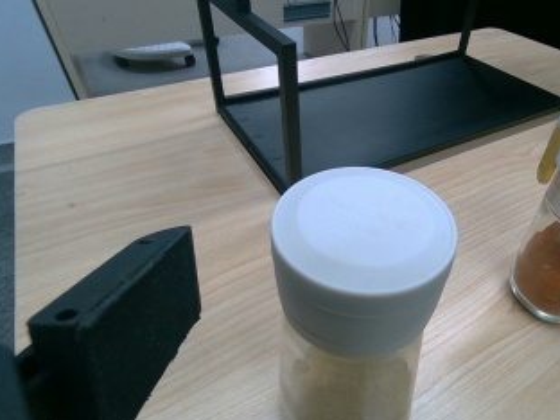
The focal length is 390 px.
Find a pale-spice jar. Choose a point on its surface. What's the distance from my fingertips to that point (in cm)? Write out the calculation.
Where the fingertips would meet: at (372, 241), depth ≈ 11.4 cm
Pale-spice jar: at (363, 297), depth ≈ 12.0 cm
Ahead = object depth - fingertip depth = 12.0 - 11.4 = 0.6 cm
Right of the fingertips ≈ -0.2 cm
Down from the fingertips ≈ 1.7 cm
Straight-line distance = √(ahead² + right² + down²) = √(0.6² + (-0.2)² + 1.7²) = 1.8 cm
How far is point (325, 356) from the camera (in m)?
0.15
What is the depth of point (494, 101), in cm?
53.4
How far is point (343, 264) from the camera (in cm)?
12.7
